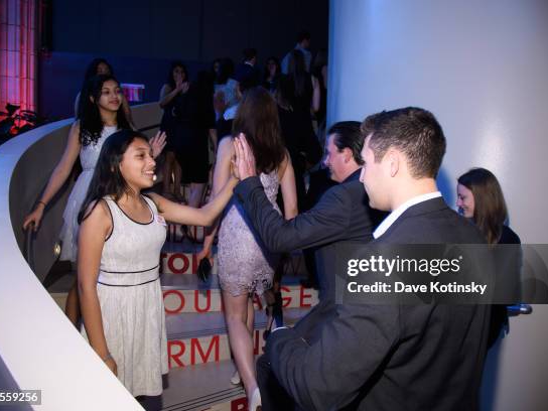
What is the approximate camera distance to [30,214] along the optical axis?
3.22 m

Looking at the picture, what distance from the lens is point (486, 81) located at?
2.38 meters

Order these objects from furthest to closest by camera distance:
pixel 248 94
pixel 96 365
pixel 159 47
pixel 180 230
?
pixel 159 47, pixel 180 230, pixel 248 94, pixel 96 365

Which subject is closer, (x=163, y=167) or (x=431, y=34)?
(x=431, y=34)

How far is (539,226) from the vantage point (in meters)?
2.43

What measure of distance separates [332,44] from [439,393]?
230cm

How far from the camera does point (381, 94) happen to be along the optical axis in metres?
2.63

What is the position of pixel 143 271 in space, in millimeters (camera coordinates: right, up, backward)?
(-587, -297, -2347)

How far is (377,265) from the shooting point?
1.19 metres

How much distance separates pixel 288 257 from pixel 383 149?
10.4ft

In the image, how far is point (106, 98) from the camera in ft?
11.4

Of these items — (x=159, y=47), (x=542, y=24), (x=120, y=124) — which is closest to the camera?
(x=542, y=24)

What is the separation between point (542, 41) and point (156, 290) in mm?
2095

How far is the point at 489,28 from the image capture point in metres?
2.35

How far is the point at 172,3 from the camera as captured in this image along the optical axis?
11856 mm

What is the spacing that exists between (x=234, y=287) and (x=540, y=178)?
67.0 inches

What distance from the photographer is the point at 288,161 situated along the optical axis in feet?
10.2

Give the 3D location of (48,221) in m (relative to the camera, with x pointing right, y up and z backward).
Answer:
(-1.75, -0.12, -4.06)

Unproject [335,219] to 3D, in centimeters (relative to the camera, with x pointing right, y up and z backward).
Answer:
(22, -5, -184)

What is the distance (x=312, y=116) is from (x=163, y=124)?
2.46m

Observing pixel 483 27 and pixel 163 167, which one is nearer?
pixel 483 27

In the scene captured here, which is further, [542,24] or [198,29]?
[198,29]

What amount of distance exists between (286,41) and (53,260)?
9971 millimetres
